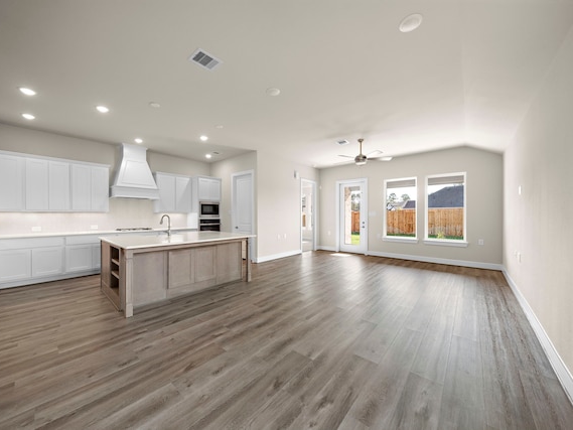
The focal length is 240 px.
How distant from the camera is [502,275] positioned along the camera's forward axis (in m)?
4.95

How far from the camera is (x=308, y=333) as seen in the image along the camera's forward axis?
8.17 ft

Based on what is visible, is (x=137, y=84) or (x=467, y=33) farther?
(x=137, y=84)

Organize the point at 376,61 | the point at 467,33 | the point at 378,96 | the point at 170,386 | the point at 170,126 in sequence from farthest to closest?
the point at 170,126, the point at 378,96, the point at 376,61, the point at 467,33, the point at 170,386

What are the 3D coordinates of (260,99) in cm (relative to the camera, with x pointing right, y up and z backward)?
(-37, 157, -326)

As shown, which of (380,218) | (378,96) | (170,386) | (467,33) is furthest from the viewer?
(380,218)

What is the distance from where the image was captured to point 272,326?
103 inches

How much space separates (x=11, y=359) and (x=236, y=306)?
6.77 feet

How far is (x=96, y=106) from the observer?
11.0 feet

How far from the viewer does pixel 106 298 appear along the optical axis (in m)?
3.35

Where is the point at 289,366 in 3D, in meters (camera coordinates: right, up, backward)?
(0.02, -1.23, -1.95)

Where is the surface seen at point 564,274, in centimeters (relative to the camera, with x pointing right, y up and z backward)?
(217, -47, -201)

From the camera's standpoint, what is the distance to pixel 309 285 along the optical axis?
4.11 meters

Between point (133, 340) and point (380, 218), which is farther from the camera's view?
point (380, 218)

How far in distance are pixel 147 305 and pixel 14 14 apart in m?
3.07

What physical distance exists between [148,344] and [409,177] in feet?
21.6

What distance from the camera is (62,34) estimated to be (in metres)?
1.99

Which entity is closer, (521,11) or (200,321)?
(521,11)

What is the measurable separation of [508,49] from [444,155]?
421cm

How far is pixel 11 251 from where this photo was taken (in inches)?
145

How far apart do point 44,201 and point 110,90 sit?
2902 mm

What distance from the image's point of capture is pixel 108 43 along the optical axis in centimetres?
211

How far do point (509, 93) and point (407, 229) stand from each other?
416 centimetres
